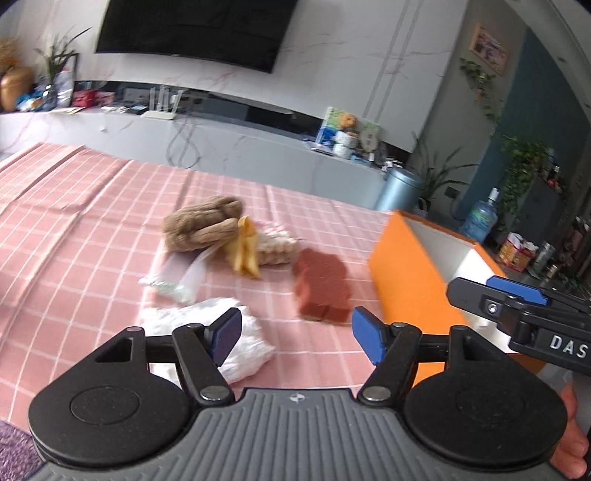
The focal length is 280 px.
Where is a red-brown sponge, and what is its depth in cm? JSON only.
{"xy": [321, 286], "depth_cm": 34.2}
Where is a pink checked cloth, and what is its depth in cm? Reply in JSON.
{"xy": [92, 229], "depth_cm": 32.7}
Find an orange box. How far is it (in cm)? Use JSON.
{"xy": [403, 273], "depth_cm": 36.5}
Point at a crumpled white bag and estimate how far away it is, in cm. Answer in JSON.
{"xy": [251, 344], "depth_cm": 25.3}
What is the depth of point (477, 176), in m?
2.11
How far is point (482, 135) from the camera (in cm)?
189.1
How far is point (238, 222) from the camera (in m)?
0.34
